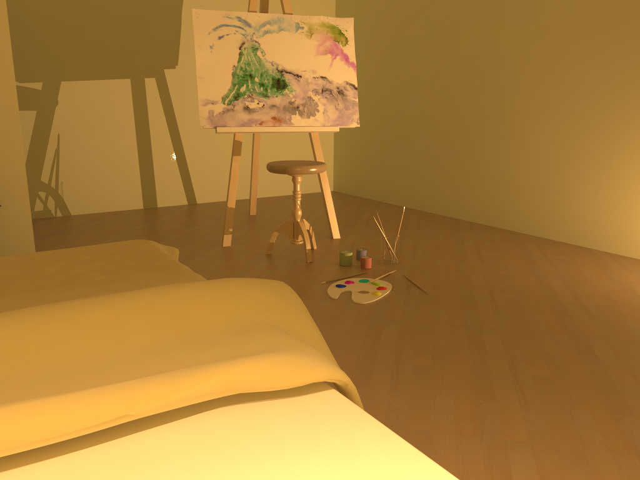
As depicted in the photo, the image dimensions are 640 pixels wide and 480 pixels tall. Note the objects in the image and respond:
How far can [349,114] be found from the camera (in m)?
3.68

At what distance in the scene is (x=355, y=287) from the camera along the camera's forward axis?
2716 millimetres

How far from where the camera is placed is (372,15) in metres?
4.99

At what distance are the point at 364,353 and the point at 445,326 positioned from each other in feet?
1.43

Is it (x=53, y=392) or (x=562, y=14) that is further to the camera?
(x=562, y=14)

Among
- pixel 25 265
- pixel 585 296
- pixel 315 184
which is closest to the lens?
pixel 25 265

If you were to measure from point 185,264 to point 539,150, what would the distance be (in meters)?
2.44

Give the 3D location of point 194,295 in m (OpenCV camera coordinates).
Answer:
(-0.27, 0.12, 1.17)

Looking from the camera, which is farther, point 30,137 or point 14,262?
point 30,137

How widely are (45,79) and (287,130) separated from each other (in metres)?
2.04

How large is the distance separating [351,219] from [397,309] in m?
2.02

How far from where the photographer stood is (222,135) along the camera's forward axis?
5054 millimetres

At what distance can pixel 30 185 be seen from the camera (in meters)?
4.27

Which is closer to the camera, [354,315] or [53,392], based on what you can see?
[53,392]

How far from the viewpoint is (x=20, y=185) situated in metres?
2.99

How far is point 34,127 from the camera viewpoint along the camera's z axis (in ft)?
13.8

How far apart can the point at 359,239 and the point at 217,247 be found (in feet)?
3.07

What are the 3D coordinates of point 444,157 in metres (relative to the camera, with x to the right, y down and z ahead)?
(1.01, -0.67, 4.48)

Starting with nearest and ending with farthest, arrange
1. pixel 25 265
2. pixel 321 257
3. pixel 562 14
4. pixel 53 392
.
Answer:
pixel 53 392 → pixel 25 265 → pixel 321 257 → pixel 562 14

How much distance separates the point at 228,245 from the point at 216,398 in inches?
103

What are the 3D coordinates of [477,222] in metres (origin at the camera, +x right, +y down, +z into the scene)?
(1.21, -0.13, 4.28)

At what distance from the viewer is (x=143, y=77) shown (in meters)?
4.57

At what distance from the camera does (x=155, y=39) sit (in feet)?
15.0
